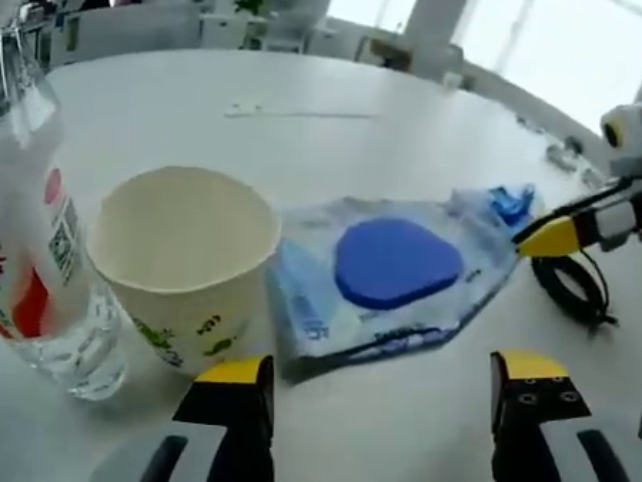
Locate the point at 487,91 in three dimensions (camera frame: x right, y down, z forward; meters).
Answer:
(1.383, -1.288, 2.072)

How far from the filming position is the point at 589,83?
1288 millimetres

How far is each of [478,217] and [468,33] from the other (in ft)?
9.249

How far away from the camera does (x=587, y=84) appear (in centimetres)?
131.2

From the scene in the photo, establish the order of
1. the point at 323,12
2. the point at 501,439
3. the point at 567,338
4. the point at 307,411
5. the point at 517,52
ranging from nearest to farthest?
the point at 501,439, the point at 307,411, the point at 567,338, the point at 517,52, the point at 323,12

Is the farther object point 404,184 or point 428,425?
point 404,184

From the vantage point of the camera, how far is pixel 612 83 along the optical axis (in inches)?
44.31

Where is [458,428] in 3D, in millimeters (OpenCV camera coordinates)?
(71, 106, 131)

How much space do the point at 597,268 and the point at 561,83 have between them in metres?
2.257

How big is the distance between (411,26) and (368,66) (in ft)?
7.440

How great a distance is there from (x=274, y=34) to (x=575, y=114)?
2.837 metres

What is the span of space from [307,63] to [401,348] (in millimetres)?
856

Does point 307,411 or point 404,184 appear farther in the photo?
point 404,184

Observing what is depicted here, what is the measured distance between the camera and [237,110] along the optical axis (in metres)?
0.389

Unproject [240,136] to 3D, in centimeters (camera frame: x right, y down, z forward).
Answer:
(-9.8, -12.0, 33.1)

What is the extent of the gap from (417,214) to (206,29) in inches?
121.90

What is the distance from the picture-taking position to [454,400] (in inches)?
5.70

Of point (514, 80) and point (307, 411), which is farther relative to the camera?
point (514, 80)

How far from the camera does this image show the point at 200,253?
0.432 feet

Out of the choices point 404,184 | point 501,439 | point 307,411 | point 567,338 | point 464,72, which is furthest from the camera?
point 464,72

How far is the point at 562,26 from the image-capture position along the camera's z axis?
4.221 ft

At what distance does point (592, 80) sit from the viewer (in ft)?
4.127

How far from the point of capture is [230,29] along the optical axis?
239.1 cm
